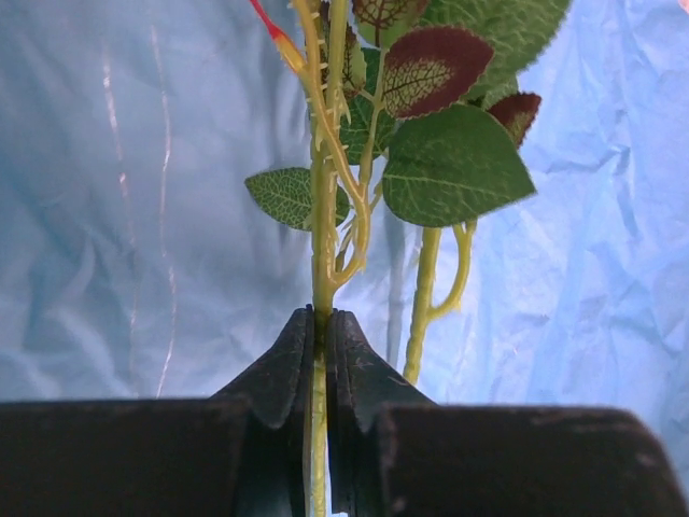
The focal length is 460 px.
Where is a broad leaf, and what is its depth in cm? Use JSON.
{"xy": [457, 172], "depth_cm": 11.5}
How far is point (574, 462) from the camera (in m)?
0.03
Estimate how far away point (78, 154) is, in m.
0.12
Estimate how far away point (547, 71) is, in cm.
19.4
